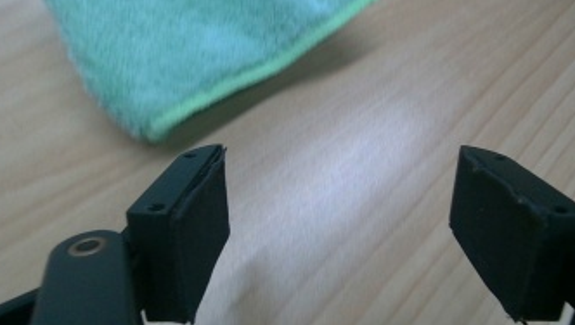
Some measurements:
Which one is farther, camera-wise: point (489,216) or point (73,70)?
Point (73,70).
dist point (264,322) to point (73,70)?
Estimated: 0.147 m.
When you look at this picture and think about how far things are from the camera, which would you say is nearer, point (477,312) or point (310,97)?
Point (477,312) is closer to the camera.
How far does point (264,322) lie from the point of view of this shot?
Looks like 0.130 m.
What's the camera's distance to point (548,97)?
Close to 0.178 m.
